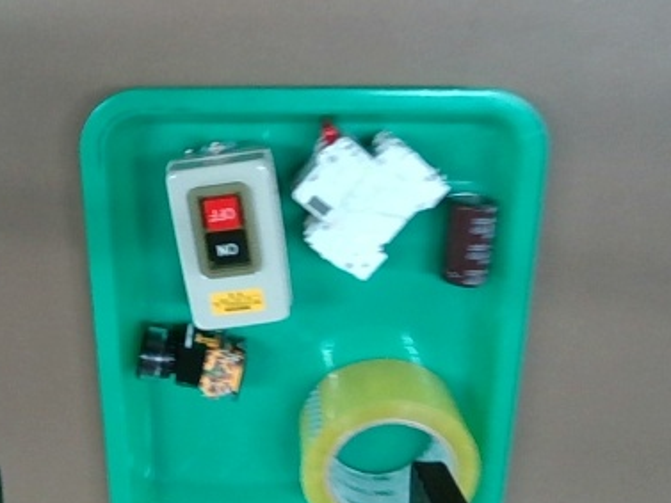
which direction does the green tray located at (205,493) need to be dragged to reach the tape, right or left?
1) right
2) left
1

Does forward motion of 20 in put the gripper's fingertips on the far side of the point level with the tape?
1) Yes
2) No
1

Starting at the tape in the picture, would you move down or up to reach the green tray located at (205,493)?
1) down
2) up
1

